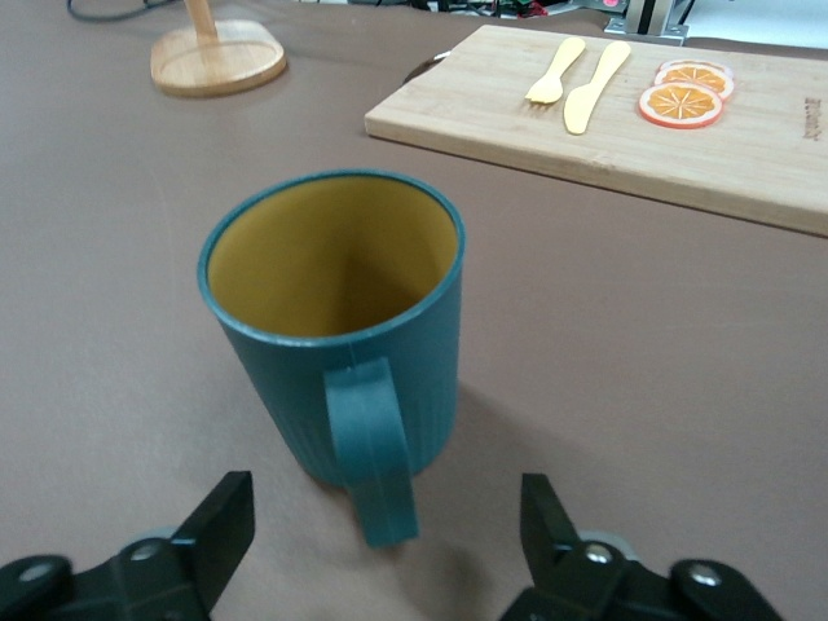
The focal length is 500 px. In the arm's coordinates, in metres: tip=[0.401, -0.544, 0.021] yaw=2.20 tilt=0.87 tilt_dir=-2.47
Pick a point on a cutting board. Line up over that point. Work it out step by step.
Cutting board: at (754, 167)
Going straight down, the gripper lands at: (386, 505)
Offset right in the image ≈ 0.229 m
Offset up in the image ≈ 0.216 m
Image right, in the arm's axes = (cos(yaw), sin(yaw)) = (cos(2.20), sin(2.20)) = (-0.589, 0.808)
Image up, in the arm's axes = (-sin(yaw), cos(yaw)) = (-0.808, -0.589)
Move = offset right × image right + offset up × image up = 0.229 × (-0.589, 0.808) + 0.216 × (-0.808, -0.589) = (-0.309, 0.058) m
Goal = tip + move = (0.401, -0.544) + (-0.309, 0.058) = (0.092, -0.486) m
Length of the move = √((-0.309)² + 0.058²) = 0.314 m
Lined up before moving (within 0.02 m)? 0.314 ≥ 0.02, so no
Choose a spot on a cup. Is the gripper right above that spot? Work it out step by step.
Cup: at (329, 277)
Going straight down, the gripper lands at: (386, 505)
Offset right in the image ≈ -0.024 m
Offset up in the image ≈ 0.091 m
Image right, in the arm's axes = (cos(yaw), sin(yaw)) = (cos(2.20), sin(2.20)) = (-0.589, 0.808)
Image up, in the arm's axes = (-sin(yaw), cos(yaw)) = (-0.808, -0.589)
Move = offset right × image right + offset up × image up = -0.024 × (-0.589, 0.808) + 0.091 × (-0.808, -0.589) = (-0.059, -0.073) m
Goal = tip + move = (0.401, -0.544) + (-0.059, -0.073) = (0.342, -0.617) m
Length of the move = √((-0.059)² + (-0.073)²) = 0.094 m
Lined up (within 0.02 m)? 0.094 ≥ 0.02, so no
